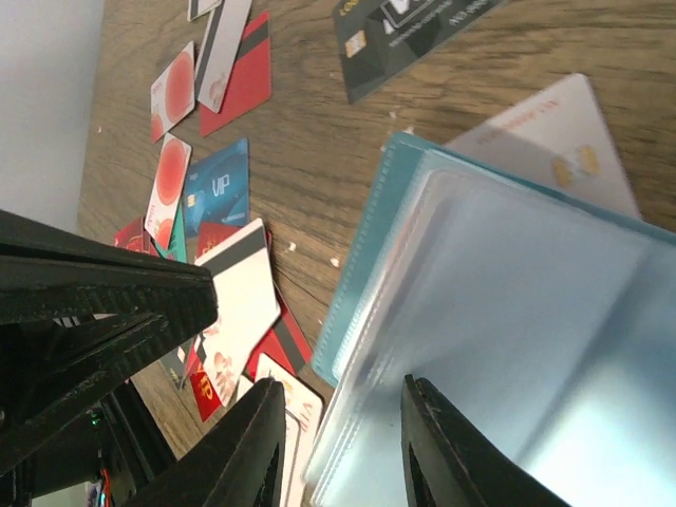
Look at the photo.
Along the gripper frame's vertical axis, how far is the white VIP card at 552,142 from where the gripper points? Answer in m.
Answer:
up: 0.049 meters
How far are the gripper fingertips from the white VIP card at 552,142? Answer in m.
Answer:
~0.100 meters
